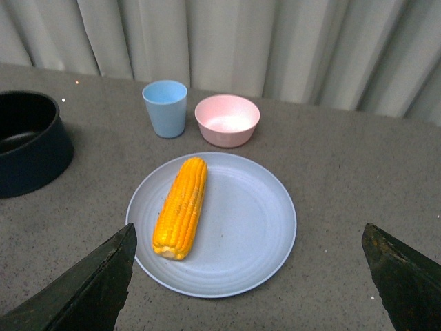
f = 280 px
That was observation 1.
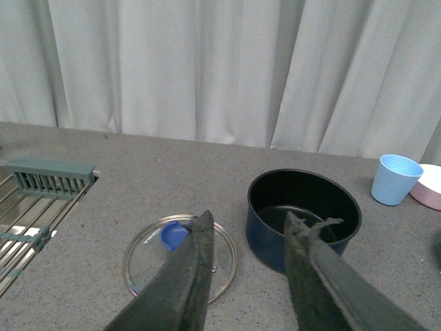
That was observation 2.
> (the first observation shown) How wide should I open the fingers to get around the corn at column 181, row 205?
roughly 48 mm
